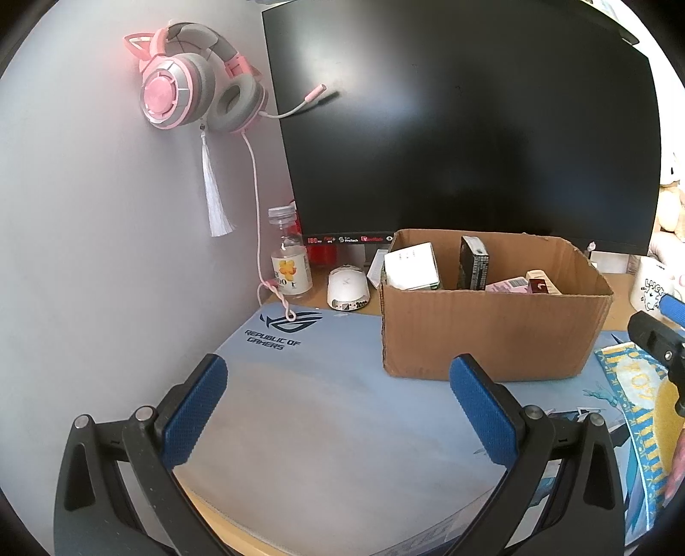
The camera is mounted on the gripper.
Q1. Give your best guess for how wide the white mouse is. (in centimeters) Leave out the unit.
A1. 6.0

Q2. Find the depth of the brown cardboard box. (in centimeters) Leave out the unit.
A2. 17.8

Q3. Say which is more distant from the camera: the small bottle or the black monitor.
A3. small bottle

